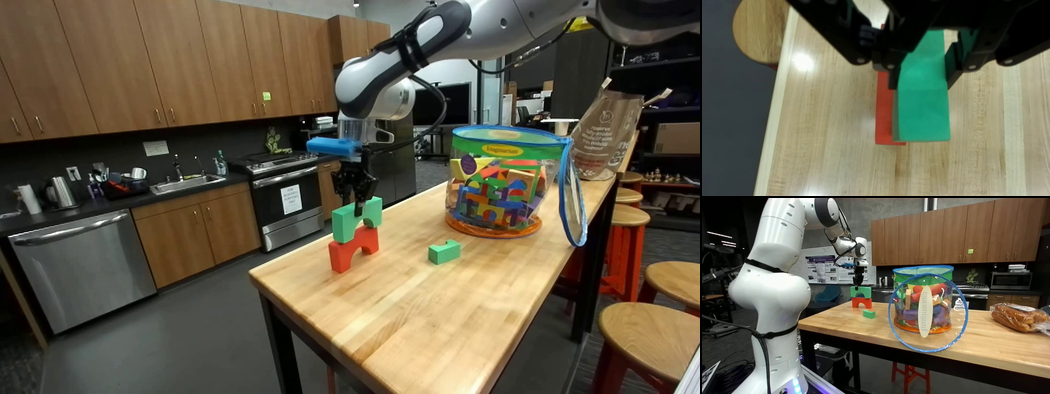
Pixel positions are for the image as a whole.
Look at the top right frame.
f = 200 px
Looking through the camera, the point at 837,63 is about 294 millimetres away.
